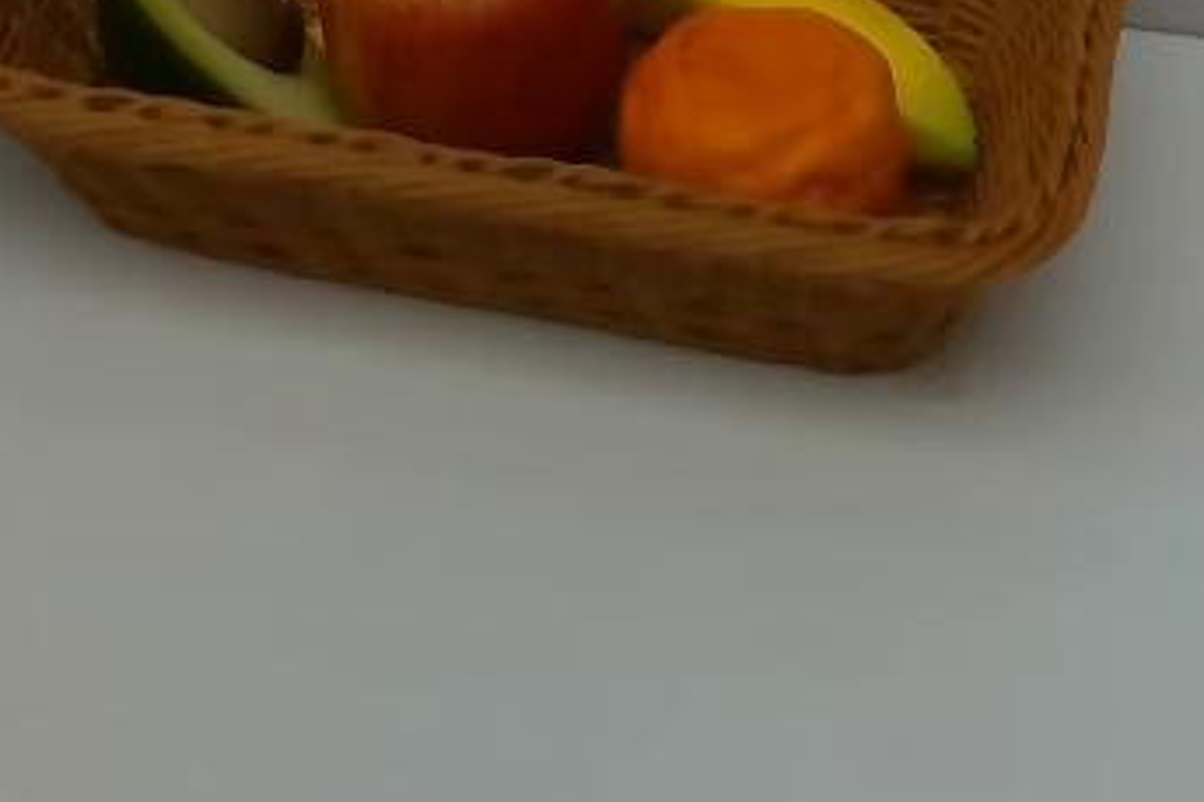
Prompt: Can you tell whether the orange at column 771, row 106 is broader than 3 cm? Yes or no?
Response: Yes.

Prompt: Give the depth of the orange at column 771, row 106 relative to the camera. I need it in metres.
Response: That's 0.525 m.

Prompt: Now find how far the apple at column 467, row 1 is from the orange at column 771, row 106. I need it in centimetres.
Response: Around 8.0 cm.

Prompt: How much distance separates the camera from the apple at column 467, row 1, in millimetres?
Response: Roughly 525 mm from the viewpoint.

